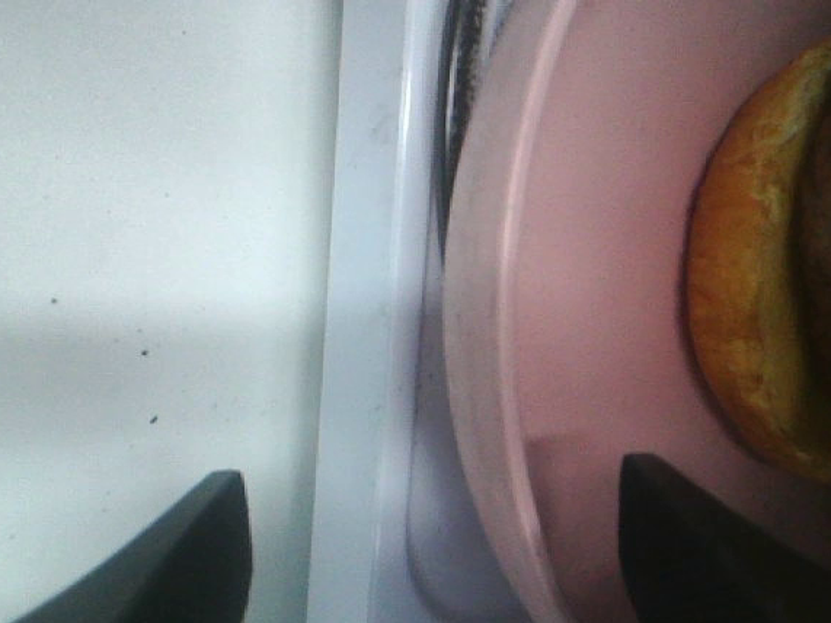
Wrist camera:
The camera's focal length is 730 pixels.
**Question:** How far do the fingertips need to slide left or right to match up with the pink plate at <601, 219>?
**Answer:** Probably 40 mm right.

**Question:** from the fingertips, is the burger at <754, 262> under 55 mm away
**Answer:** no

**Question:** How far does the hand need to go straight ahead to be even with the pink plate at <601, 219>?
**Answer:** Roughly 57 mm ahead of the tips.

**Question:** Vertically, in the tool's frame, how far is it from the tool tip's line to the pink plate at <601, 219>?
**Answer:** Looks like 36 mm up.

